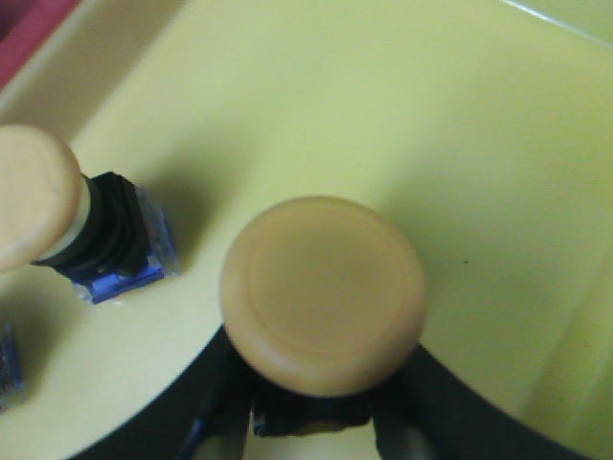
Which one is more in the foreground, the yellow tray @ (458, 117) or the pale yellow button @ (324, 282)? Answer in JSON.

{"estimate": "pale yellow button"}

